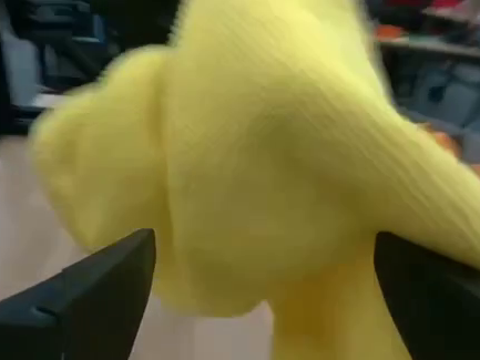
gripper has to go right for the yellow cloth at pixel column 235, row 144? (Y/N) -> N.
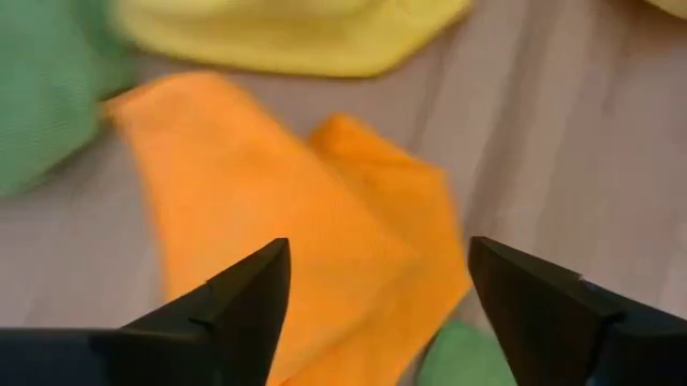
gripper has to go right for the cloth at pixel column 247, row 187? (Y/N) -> N.
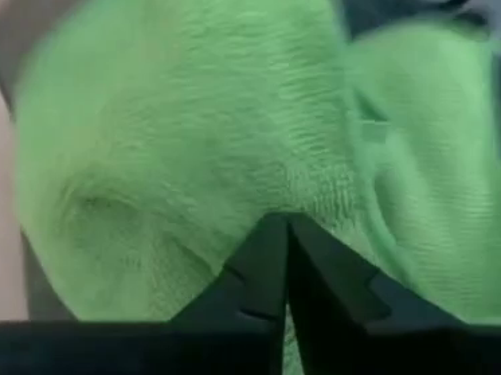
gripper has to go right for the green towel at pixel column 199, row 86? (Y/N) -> N.
